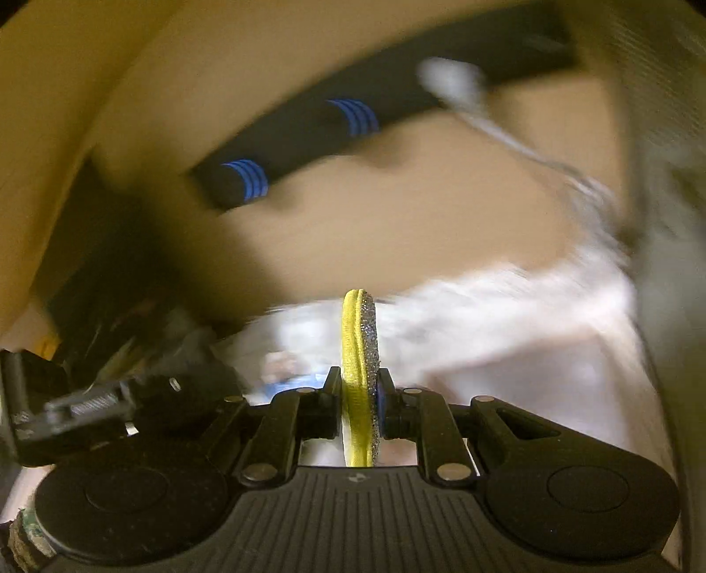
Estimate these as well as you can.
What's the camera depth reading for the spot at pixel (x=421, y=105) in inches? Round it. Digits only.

11

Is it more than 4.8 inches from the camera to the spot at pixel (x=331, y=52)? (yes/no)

Yes.

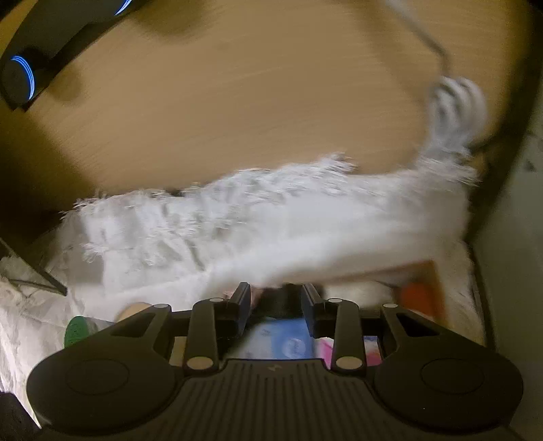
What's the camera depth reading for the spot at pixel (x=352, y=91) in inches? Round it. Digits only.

8

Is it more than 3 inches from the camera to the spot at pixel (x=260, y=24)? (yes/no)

Yes.

